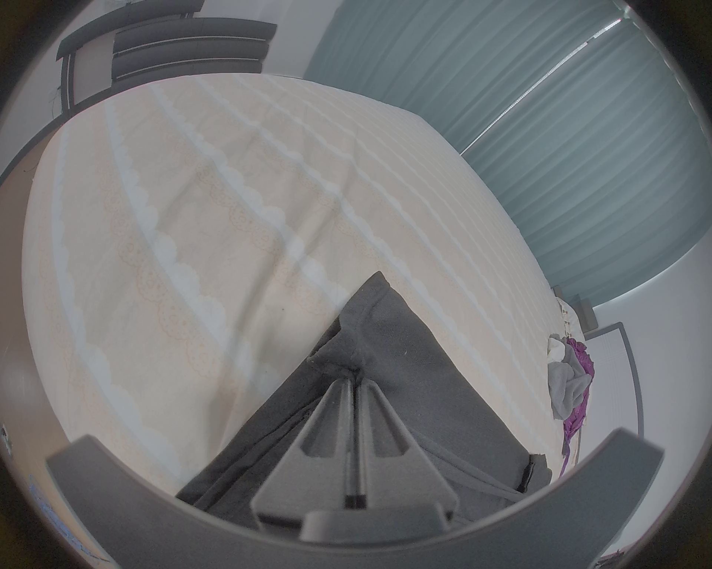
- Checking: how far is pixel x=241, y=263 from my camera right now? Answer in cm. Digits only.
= 11.7
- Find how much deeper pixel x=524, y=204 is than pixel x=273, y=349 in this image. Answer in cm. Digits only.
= 90.3
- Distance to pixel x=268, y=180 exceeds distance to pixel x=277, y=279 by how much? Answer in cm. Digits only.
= 2.7
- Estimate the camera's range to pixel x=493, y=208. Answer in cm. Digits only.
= 64.4
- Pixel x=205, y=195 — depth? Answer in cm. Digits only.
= 11.8
